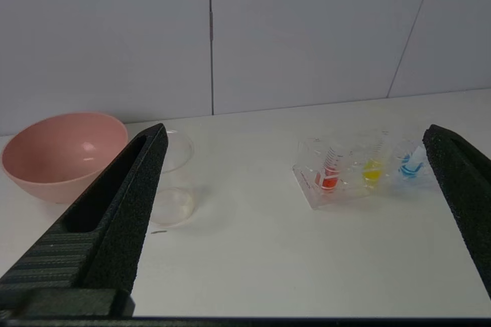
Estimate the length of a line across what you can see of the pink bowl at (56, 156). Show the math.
True span ≈ 14.5 cm
Edge pixels: (24, 189), (96, 113)
Apparent span = √((96 − 24)² + (189 − 113)²) = 105 px
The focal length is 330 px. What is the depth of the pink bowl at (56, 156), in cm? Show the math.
Depth = focal length × true span ÷ apparent span = 330 × 14.5 ÷ 105 = 45.6 cm
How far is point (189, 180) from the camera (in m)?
0.485
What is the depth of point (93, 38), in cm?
47.4
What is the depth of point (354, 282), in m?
0.390
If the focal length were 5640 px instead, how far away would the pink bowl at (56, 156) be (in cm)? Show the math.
Depth = focal length × true span ÷ apparent span = 5640 × 14.5 ÷ 105 = 778.9 cm
